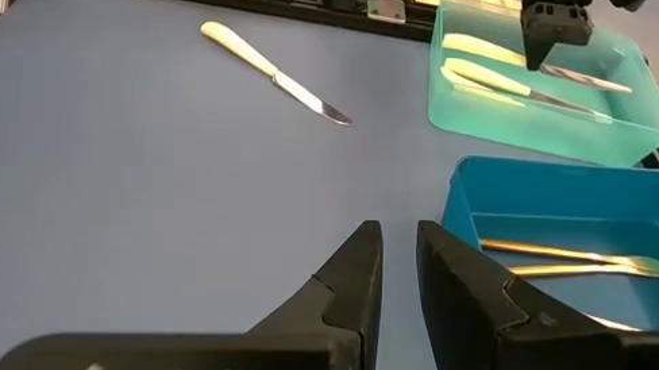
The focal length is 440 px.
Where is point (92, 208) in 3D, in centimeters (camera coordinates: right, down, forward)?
(-17.8, 1.8, 34.6)

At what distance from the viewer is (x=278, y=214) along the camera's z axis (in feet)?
1.193

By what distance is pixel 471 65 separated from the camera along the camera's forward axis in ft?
1.670

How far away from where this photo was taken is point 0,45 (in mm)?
454

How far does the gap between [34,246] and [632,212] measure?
19.65 inches

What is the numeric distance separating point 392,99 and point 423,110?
0.119ft

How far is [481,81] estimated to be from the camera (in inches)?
19.90

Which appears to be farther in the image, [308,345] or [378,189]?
[378,189]

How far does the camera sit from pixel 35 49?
0.458 m

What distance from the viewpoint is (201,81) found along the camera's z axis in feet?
1.499

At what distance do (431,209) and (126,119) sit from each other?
0.287 m

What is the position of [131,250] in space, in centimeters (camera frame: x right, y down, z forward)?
(-14.1, 4.7, 32.9)

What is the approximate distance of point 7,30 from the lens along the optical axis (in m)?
0.471

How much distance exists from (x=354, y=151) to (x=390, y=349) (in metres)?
0.187

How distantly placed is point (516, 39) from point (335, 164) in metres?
0.318

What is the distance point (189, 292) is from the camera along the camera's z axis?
1.029ft

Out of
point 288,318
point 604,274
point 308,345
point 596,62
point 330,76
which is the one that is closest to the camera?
point 308,345

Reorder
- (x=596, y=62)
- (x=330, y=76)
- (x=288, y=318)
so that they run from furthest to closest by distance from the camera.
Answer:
(x=596, y=62) → (x=330, y=76) → (x=288, y=318)

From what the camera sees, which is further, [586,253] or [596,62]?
[596,62]

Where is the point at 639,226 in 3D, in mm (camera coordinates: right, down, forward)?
(300, 40, 400)

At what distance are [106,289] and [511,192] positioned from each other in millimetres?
319

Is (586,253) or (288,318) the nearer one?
(288,318)

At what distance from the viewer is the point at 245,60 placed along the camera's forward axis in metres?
0.486
